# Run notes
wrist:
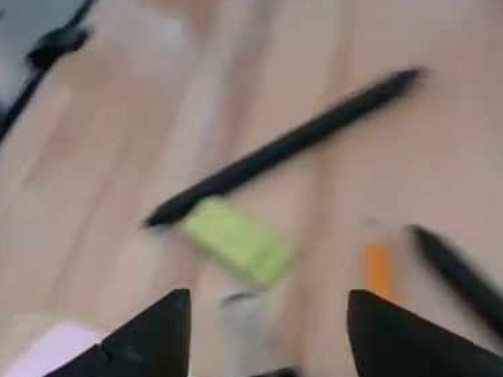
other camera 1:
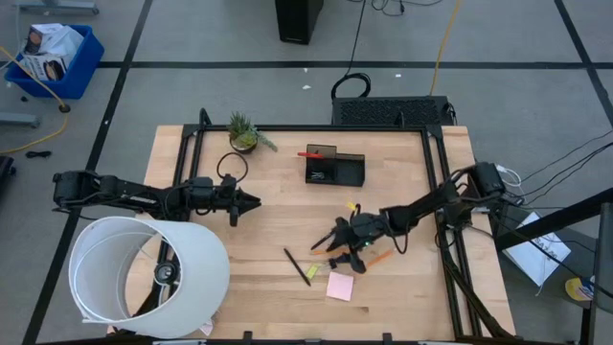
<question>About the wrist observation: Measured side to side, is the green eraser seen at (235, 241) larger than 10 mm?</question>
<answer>Yes.</answer>
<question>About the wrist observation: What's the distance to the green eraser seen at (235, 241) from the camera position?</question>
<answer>182 mm.</answer>
